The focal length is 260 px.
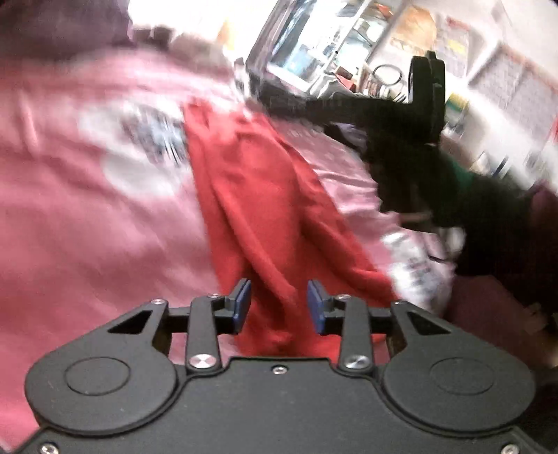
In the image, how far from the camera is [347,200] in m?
0.398

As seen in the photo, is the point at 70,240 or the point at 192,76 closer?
the point at 70,240

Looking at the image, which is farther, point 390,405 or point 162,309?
point 162,309

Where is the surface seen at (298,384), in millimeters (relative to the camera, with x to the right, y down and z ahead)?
(4, 38, 54)

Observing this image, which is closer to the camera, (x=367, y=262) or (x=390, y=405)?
(x=390, y=405)

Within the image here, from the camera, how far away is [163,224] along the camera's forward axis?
0.630ft

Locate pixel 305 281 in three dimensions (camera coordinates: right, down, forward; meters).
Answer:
(0.022, 0.049, 0.222)

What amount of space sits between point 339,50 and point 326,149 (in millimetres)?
1552

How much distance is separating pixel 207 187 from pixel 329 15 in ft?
7.571

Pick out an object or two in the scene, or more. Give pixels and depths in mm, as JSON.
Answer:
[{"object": "pink blanket", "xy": [70, 210], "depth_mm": 145}, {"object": "red knit garment", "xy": [251, 196], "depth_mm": 238}]

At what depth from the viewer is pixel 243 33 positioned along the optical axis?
2.443m

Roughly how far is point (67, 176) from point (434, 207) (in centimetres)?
34.4

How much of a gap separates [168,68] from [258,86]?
0.818 feet

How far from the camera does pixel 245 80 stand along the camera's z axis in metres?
0.554

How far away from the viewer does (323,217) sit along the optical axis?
0.282m

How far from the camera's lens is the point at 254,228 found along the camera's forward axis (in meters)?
0.216

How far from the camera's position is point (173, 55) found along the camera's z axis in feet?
2.129

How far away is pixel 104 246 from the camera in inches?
5.83
